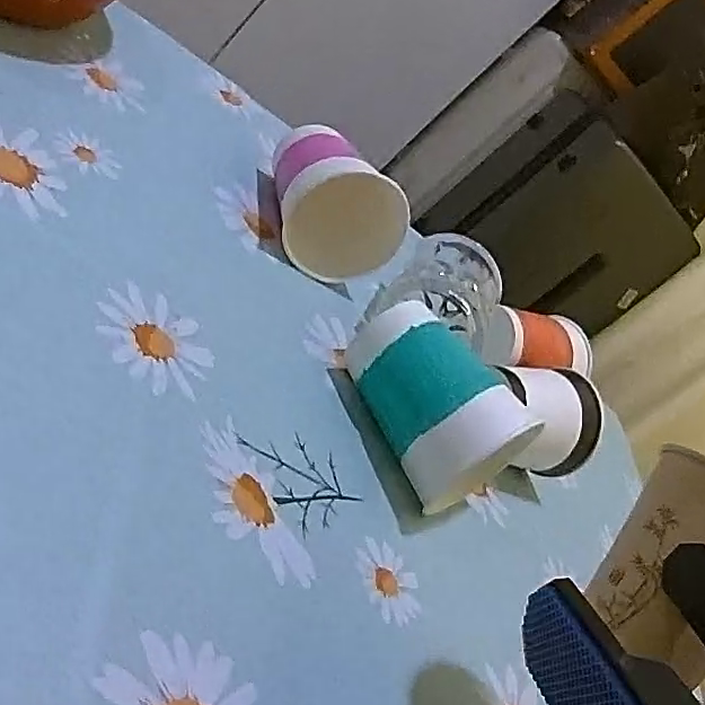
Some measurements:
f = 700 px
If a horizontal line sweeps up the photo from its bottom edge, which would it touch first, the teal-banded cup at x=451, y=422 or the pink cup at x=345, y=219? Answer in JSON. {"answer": "the teal-banded cup"}
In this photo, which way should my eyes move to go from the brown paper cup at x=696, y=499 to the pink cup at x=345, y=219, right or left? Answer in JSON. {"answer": "left"}
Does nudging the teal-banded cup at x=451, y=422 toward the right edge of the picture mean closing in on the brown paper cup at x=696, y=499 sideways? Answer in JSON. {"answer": "yes"}
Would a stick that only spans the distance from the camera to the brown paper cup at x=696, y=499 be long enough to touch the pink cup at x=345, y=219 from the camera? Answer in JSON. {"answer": "no"}
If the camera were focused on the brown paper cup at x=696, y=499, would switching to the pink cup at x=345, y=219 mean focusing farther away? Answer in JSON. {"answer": "yes"}
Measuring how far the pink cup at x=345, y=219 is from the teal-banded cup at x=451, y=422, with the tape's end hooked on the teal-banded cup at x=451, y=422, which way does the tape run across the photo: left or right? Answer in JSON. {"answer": "left"}
